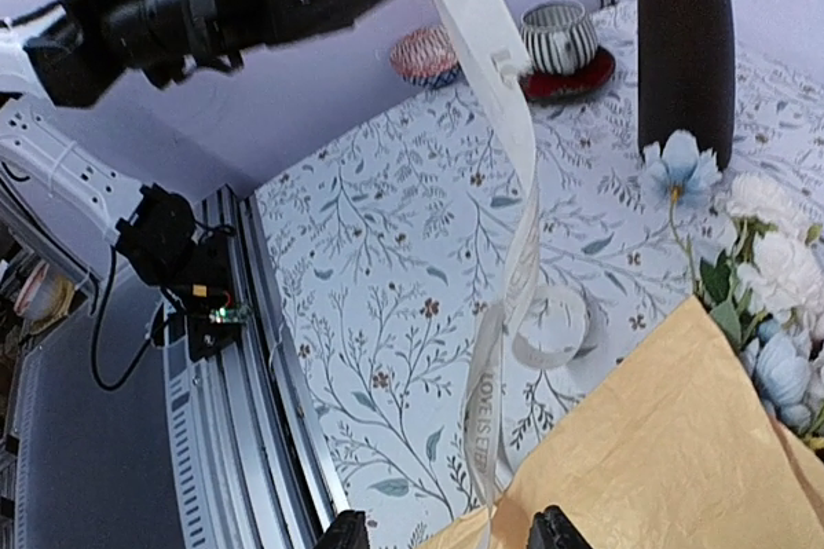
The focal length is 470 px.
Q1. Is the blue bloom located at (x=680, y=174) too far for the gripper's fingertips, given they can travel 7.4 inches at most? Answer in JSON.
A1. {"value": true}

Q2. If the vase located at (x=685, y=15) moves right, does it get farther from the gripper? Answer in JSON.
A2. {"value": true}

Q3. With the vase as the fixed target, is the blue bloom moved down or up in the image? Answer in JSON.
A3. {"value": "up"}

